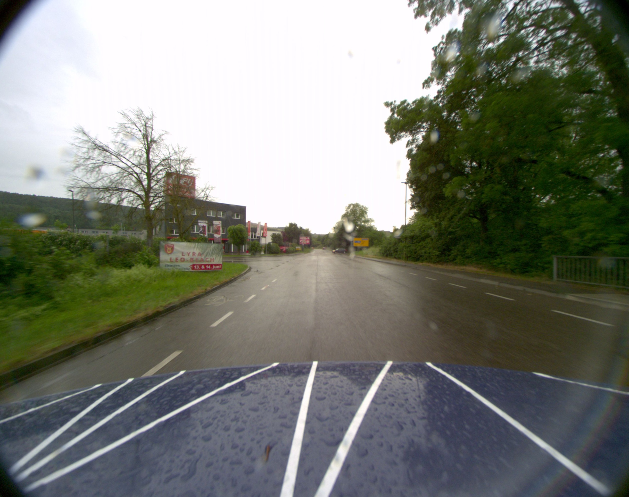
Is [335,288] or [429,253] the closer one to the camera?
[335,288]

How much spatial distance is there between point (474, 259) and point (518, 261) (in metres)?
3.64

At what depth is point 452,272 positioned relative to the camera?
12824 mm

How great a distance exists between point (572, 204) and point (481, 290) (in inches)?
207

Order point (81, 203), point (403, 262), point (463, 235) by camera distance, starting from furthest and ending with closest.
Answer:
point (403, 262)
point (463, 235)
point (81, 203)

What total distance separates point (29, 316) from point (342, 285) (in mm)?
8887

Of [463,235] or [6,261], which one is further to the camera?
[463,235]

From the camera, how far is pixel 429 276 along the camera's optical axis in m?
11.9

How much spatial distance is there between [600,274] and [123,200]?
21821 mm

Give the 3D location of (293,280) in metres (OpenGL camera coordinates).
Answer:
(-1.17, -1.53, -11.41)

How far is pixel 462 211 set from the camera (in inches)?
514

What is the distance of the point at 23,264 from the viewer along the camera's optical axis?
248 inches

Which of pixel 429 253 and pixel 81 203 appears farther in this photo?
pixel 429 253

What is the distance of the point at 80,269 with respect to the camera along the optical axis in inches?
330

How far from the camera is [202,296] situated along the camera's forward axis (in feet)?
24.6

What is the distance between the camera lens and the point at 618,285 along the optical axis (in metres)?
7.09

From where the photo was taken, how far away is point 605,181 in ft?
23.2

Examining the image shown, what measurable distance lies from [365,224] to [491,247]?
5398 centimetres

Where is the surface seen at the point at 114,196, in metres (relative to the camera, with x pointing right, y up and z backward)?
(-10.74, 2.88, -11.77)

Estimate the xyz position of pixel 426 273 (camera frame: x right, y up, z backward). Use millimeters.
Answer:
(6833, -1365, -13678)

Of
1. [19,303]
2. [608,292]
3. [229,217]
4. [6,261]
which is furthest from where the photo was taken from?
[229,217]

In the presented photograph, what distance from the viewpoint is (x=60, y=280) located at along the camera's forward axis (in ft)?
25.1

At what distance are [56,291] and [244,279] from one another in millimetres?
7073
